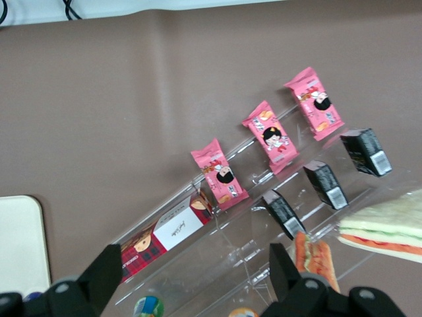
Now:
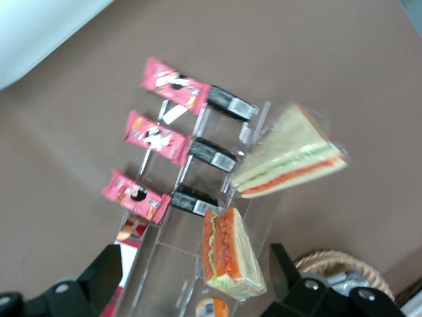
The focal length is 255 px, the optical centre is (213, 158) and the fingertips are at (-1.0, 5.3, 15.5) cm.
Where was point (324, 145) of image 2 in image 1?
out of view
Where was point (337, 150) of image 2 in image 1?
out of view
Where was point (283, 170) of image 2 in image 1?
[411, 243]
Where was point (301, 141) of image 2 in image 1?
out of view
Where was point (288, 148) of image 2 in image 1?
out of view
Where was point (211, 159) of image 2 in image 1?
[329, 189]
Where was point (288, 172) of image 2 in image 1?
[415, 246]
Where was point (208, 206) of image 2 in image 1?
[299, 227]
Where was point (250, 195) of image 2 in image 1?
[350, 243]
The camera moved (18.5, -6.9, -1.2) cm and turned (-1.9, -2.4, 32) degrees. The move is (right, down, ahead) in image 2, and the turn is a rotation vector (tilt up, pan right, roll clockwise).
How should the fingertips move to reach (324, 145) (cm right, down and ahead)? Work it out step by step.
In image 1: out of view, so can't triangulate
Depth ≈ 27.0 cm
Right of the camera = (x - centre x) × depth / focal length = (324 - 213) × 27.0 / 255 = 11.8 cm
Down from the camera = (y - centre y) × depth / focal length = (145 - 158) × 27.0 / 255 = -1.4 cm
Offset = (right, down, depth) - fingertips = (11.8, -1.4, 27.0) - (-1.0, 5.3, 15.5) = (12.8, -6.7, 11.5) cm
Is that point where the fingertips would close? no
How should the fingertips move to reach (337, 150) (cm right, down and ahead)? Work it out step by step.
In image 1: out of view, so can't triangulate
Depth ≈ 26.9 cm
Right of the camera = (x - centre x) × depth / focal length = (337 - 213) × 26.9 / 255 = 13.1 cm
Down from the camera = (y - centre y) × depth / focal length = (150 - 158) × 26.9 / 255 = -0.8 cm
Offset = (right, down, depth) - fingertips = (13.1, -0.8, 26.9) - (-1.0, 5.3, 15.5) = (14.1, -6.1, 11.4) cm
Is that point where the fingertips would close? no
